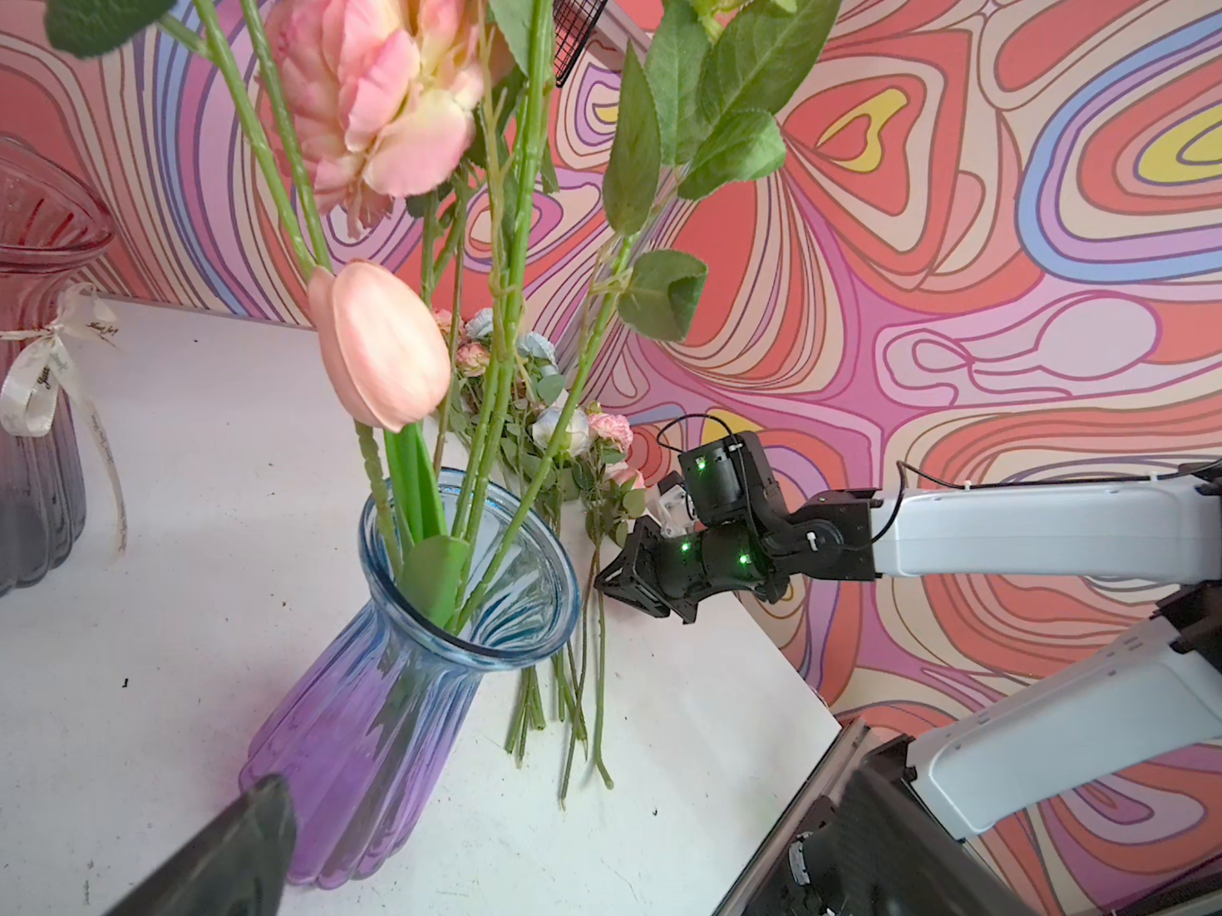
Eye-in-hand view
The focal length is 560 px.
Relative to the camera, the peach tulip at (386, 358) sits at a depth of 156 millimeters.
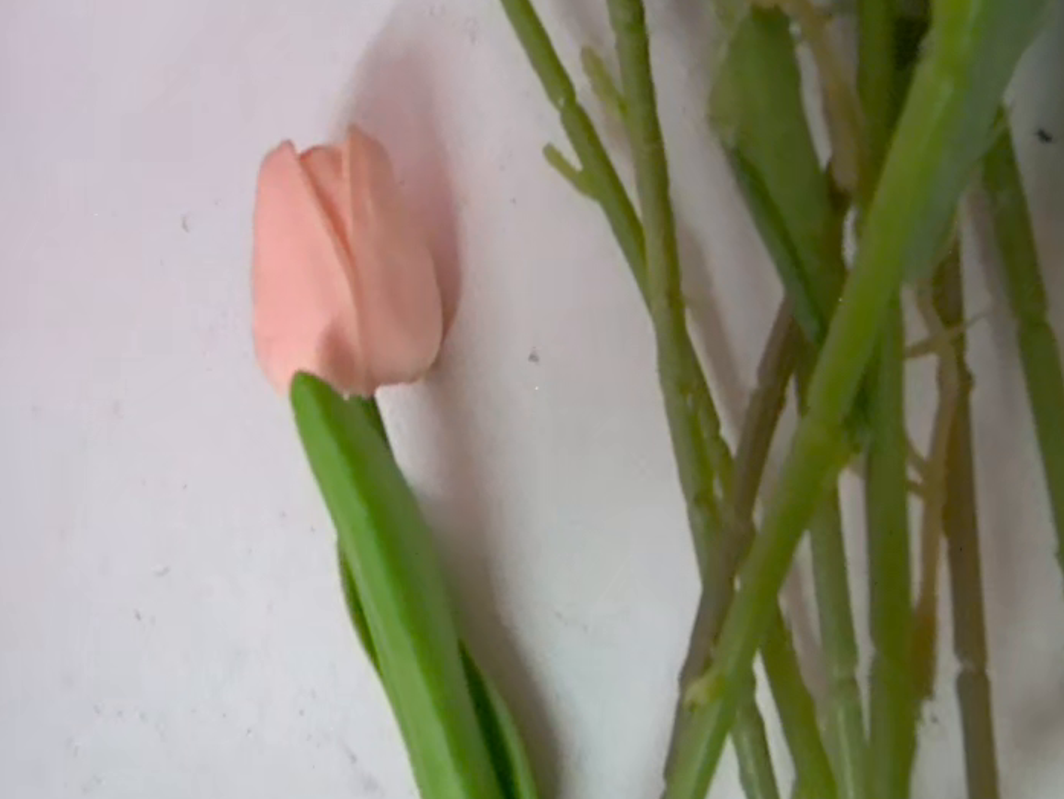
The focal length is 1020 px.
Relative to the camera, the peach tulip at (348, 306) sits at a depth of 170 millimeters.
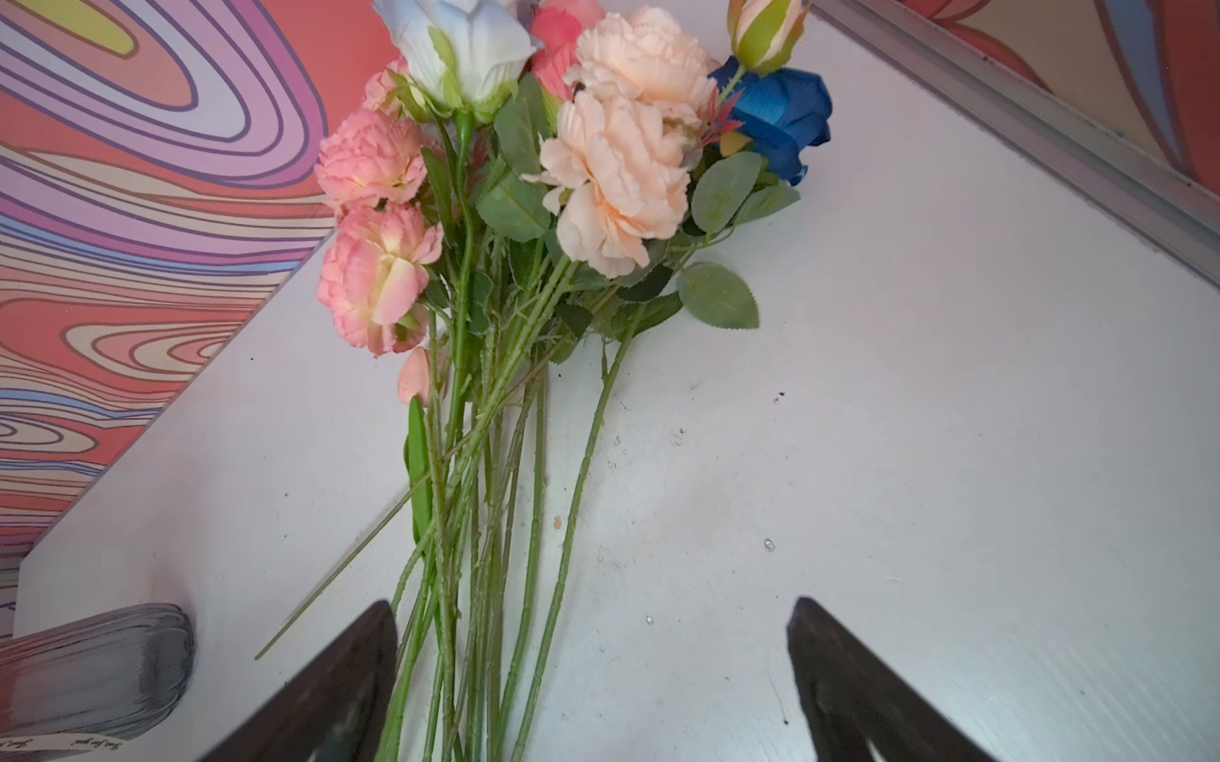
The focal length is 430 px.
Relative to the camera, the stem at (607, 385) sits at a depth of 263 millimeters.
